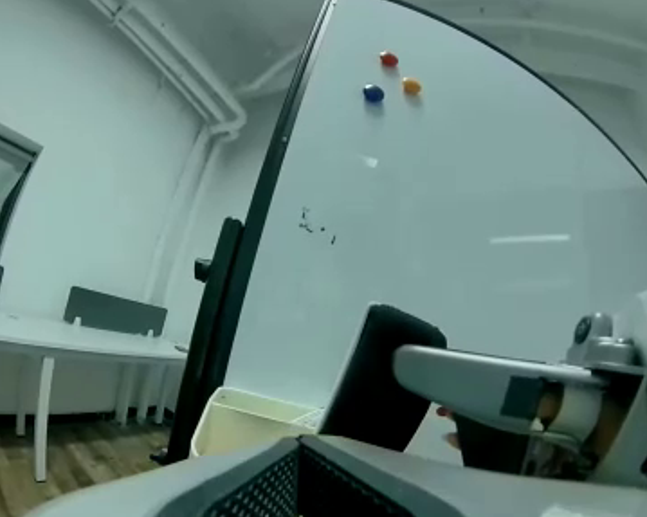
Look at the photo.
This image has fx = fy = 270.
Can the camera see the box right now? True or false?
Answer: true
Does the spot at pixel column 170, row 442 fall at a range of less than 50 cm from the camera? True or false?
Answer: true
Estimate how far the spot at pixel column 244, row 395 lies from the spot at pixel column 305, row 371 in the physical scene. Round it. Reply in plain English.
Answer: About 6 cm apart.
